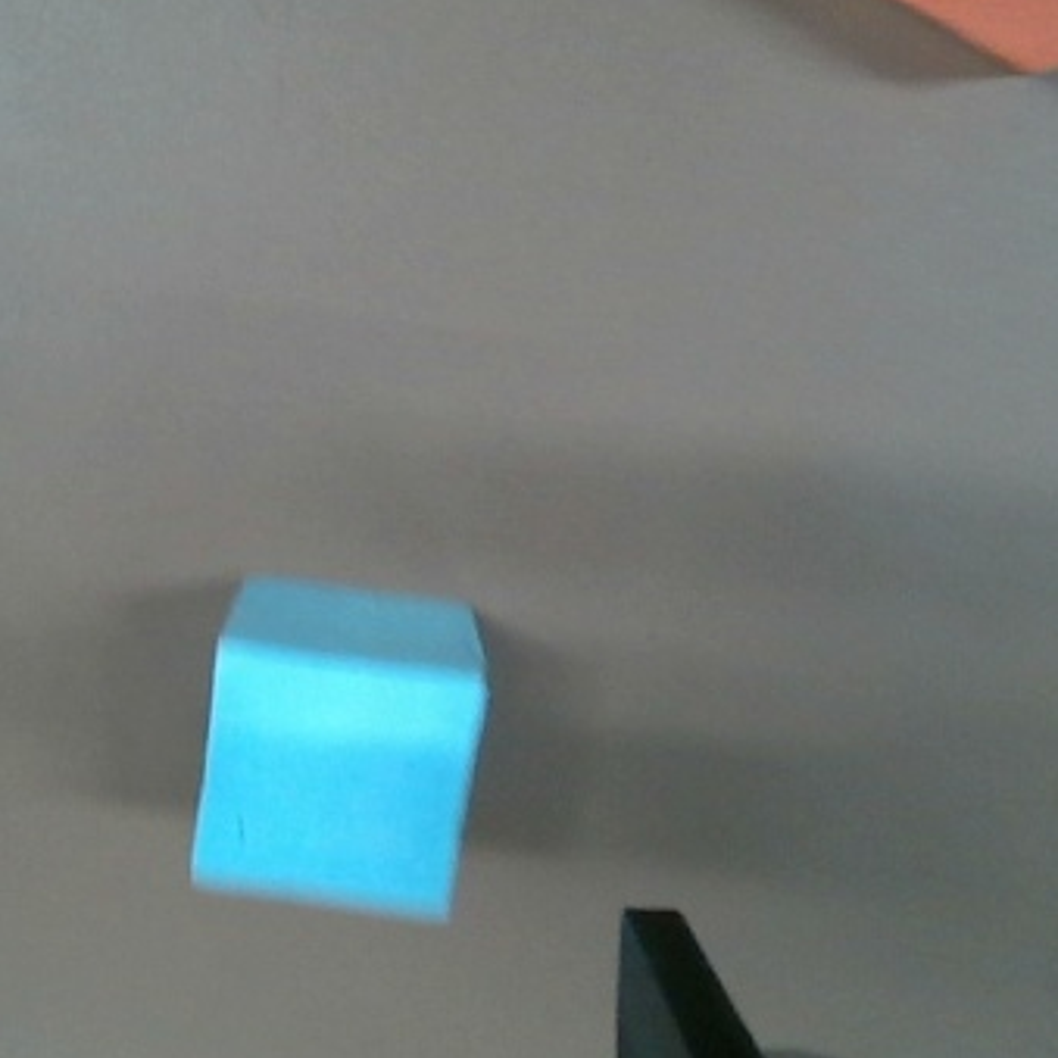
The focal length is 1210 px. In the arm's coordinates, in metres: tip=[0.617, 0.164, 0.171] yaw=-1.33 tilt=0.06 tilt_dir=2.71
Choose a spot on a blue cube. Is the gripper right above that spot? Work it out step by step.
Blue cube: pixel (351, 691)
Going straight down, the gripper lands at: (322, 671)
Offset right in the picture ~ 0.006 m
Offset up in the picture ~ -0.005 m
Picture right, in the arm's axes = (cos(yaw), sin(yaw)) = (cos(-1.33), sin(-1.33)) = (0.238, -0.971)
Picture up, in the arm's axes = (-sin(yaw), cos(yaw)) = (0.971, 0.238)
Move = offset right * picture right + offset up * picture up = 0.006 * (0.238, -0.971) + (-0.005) * (0.971, 0.238) = (-0.003, -0.007) m
New position = tip + move = (0.617, 0.164) + (-0.003, -0.007) = (0.614, 0.157) m
Distance to move = sqrt((-0.003)**2 + (-0.007)**2) = 0.008 m
Lined up (within 0.02 m)? 0.008 < 0.02, so yes
